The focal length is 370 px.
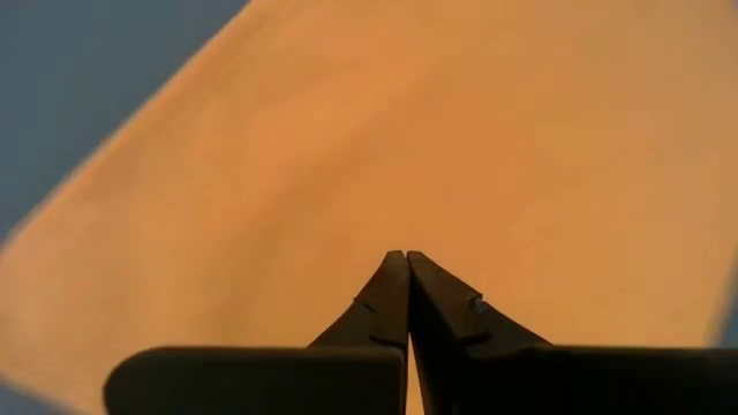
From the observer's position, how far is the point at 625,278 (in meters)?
0.25

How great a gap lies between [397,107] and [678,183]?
22.9 cm

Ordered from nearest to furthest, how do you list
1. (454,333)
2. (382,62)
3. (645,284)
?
(454,333), (382,62), (645,284)

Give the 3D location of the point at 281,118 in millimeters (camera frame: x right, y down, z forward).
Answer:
(-43, -45, 180)

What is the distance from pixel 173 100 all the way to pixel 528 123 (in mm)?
196

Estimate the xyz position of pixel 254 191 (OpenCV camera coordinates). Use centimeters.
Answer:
(-5.5, -0.9, 17.3)

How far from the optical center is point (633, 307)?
25.0cm

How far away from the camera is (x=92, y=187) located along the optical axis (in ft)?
0.50

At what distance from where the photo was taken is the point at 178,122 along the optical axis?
164mm

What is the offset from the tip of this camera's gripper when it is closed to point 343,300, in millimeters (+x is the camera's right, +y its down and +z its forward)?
(-24, 24, 73)

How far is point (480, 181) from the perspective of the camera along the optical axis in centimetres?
21.5

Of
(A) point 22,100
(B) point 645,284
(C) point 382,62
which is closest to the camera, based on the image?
(A) point 22,100

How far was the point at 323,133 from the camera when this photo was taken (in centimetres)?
18.6

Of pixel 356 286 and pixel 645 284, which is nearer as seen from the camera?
pixel 356 286

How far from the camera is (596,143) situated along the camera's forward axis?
0.815ft

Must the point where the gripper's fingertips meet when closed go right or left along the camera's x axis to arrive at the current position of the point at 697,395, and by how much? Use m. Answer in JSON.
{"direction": "right", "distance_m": 0.021}

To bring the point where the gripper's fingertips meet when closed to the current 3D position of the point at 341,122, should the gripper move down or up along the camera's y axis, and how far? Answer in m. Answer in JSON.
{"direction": "up", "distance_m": 0.064}

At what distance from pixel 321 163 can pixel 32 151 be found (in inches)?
4.55

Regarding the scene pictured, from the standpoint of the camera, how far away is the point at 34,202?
0.14 metres

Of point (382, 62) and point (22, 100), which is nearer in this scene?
point (22, 100)

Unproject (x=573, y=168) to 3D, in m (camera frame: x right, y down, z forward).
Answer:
(0.130, -0.027, 0.240)

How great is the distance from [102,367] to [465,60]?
0.23 meters

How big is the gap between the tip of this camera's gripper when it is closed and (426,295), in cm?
2.9

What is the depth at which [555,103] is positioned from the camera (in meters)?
0.24

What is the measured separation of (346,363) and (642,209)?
0.30 meters

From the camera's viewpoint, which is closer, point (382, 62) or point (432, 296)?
point (432, 296)
